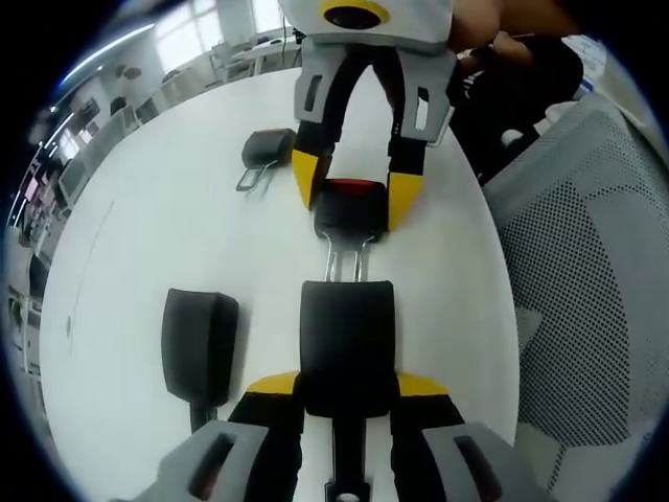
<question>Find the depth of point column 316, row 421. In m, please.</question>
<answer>0.111 m.</answer>
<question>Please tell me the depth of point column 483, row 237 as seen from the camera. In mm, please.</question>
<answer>162 mm.</answer>
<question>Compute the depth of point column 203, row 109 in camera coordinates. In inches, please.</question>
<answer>12.7 in.</answer>
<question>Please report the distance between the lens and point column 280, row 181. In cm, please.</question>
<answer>19.2 cm.</answer>
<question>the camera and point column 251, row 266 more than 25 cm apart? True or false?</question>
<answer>False.</answer>
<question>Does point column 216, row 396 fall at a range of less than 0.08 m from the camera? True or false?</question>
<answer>False.</answer>
